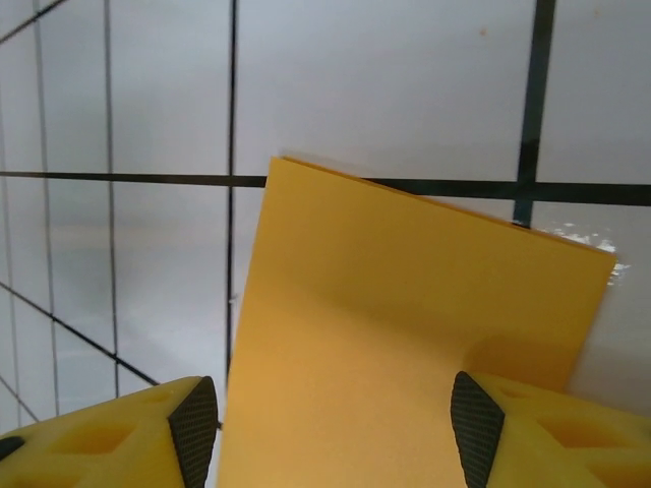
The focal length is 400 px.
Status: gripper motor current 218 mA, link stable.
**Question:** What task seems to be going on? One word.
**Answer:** Grasping

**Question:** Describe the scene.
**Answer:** A flat, orange-yellow square-cornered object lies against pale, shiny tiles with dark grout lines. Two yellow gripper fingers with dark ridged pads reach in from the lower left and lower right. Part of the flat object is in soft shadow.

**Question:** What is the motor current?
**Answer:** 218 mA

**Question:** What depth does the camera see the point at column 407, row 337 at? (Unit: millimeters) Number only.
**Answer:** 105

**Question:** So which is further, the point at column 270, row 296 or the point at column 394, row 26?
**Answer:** point at column 270, row 296

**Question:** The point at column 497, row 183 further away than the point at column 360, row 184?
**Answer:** no

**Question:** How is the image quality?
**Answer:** Slightly soft and grainy

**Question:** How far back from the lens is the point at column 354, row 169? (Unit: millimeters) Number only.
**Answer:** 113

